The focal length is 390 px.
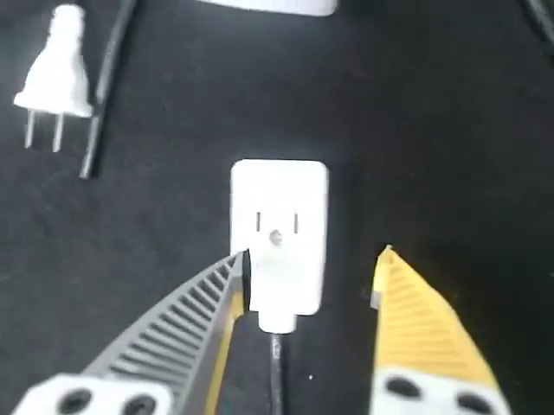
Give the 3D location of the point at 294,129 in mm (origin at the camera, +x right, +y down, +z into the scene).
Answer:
(10, -26, 140)

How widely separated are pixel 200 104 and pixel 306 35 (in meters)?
0.045

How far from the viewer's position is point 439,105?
133mm

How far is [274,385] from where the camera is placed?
0.149 m

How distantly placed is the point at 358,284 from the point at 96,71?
0.124 m

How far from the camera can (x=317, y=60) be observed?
0.137 meters

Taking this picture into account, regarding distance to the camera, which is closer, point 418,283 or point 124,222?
point 418,283

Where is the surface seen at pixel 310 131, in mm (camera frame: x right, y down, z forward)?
(15, -25, 140)

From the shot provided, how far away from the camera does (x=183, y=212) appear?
0.148 metres

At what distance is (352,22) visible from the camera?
0.442 feet

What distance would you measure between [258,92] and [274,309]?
0.246 ft

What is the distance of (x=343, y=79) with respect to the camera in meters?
0.137

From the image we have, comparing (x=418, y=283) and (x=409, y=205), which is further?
(x=409, y=205)

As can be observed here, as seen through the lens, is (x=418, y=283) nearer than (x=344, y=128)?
Yes

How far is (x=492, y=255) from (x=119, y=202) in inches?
5.32

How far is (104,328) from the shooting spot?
0.511 feet

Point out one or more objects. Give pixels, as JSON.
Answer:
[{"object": "socket", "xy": [279, 216]}]

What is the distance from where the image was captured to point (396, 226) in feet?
0.454
